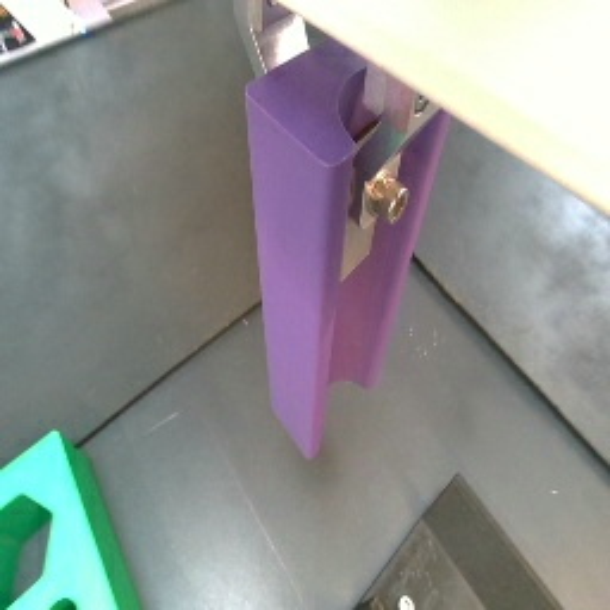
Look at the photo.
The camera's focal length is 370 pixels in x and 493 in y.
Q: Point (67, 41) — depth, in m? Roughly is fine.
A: Estimated at 0.28 meters.
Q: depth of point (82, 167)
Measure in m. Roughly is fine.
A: About 0.29 meters from the camera.
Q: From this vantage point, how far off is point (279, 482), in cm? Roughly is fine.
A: It's roughly 31 centimeters from the lens.
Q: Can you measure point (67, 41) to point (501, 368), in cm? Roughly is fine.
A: Roughly 43 centimeters in a straight line.
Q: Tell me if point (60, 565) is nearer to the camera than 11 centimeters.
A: no
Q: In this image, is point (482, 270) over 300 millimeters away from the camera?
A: yes
